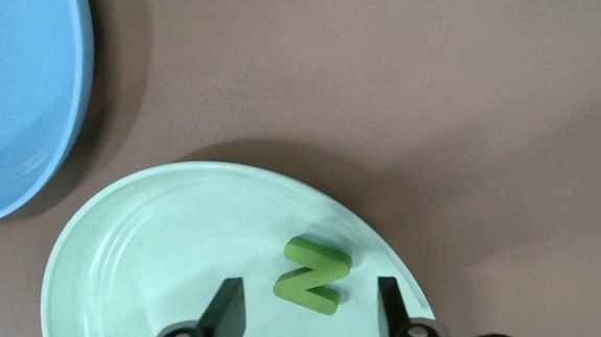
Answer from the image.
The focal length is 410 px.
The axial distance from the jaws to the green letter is 26 millimeters.
